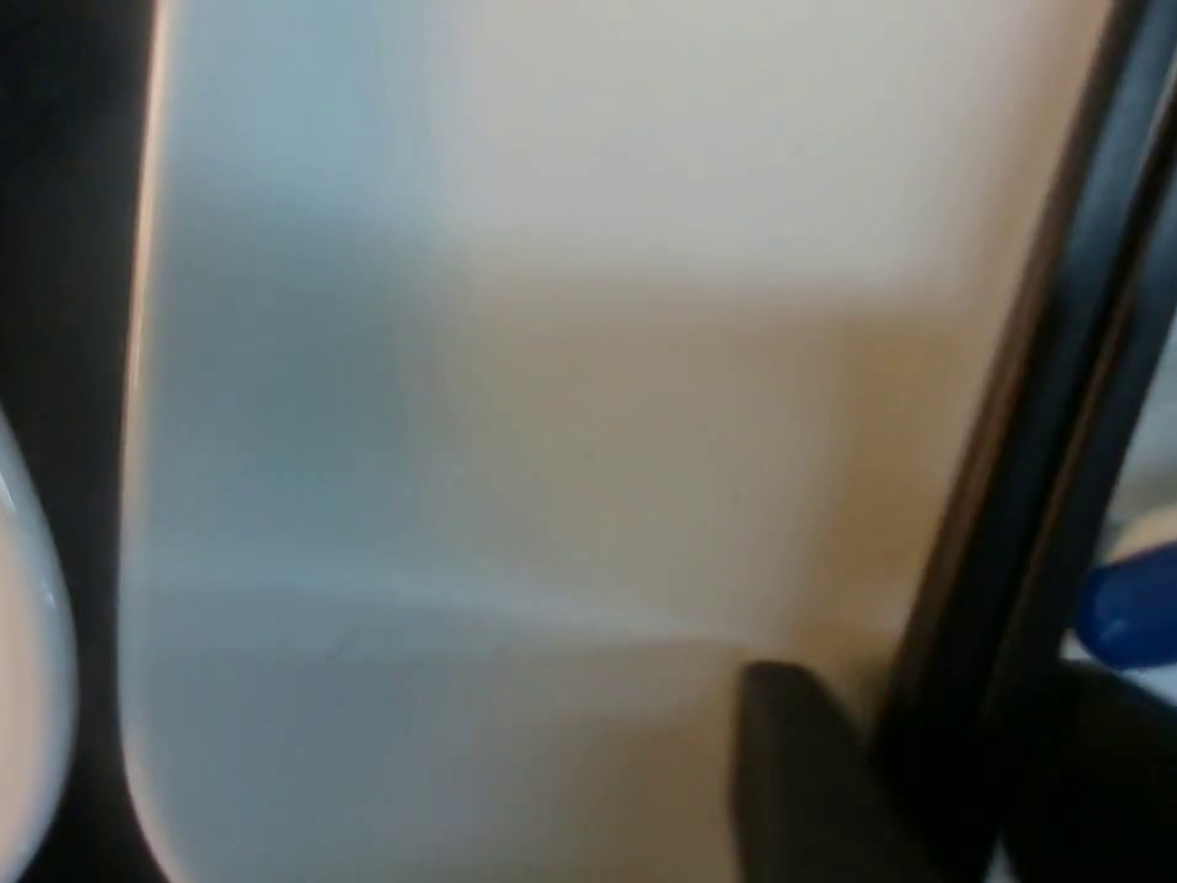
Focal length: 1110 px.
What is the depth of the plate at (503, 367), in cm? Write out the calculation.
True span ≈ 8.1 cm
Edges: (128, 441), (960, 441)
Span in pixels = 960 - 128 = 832 px
Depth = focal length · true span / span in pixels = 1110 · 8.1 / 832 = 10.8 cm
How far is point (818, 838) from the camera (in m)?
0.084
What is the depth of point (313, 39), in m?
0.100
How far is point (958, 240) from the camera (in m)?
0.104
